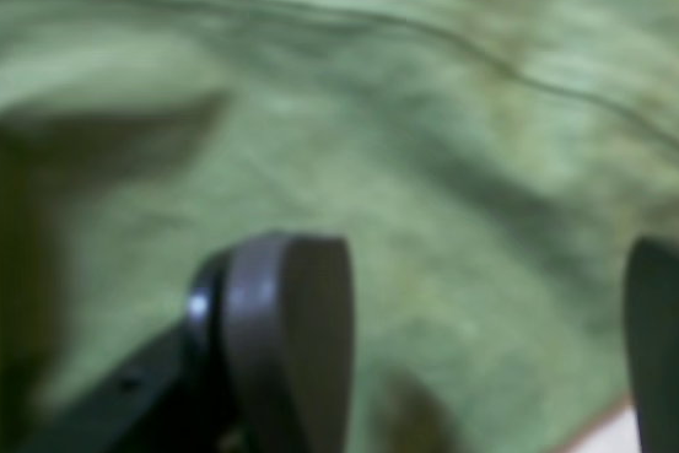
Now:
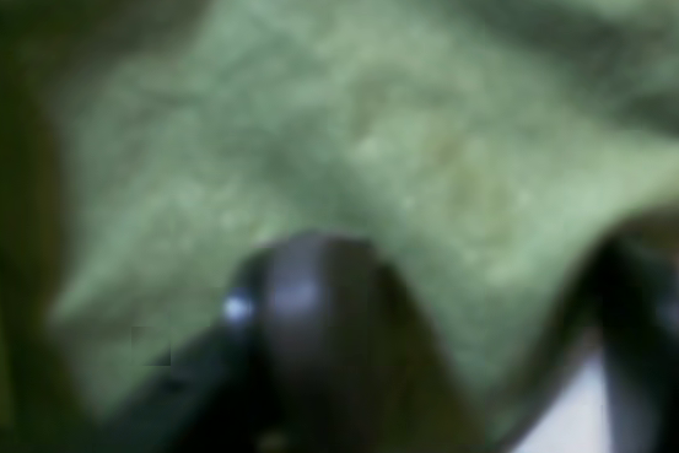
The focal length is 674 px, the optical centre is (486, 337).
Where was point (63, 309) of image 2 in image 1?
[57, 410]
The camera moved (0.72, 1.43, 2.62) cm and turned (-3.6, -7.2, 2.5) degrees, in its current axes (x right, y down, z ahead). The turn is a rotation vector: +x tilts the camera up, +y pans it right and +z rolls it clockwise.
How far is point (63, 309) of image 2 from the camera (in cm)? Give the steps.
Same point in image 1: (57, 410)
Lens distortion: small
Without the rotation = (57, 410) rotated by (3.6, 7.2, -2.5) degrees = (172, 379)
Parallax in x = 172 − 63 = 109 px
Pixels from centre = 172 − 486 = -314 px
Depth = (focal length × move right − pixels from centre × move ahead) / parallax = (674 × 0.72 − (-314) × 2.62) / 109 = (485.28 − (-822.68)) / 109 = 1307.96 / 109 = 12.0 cm
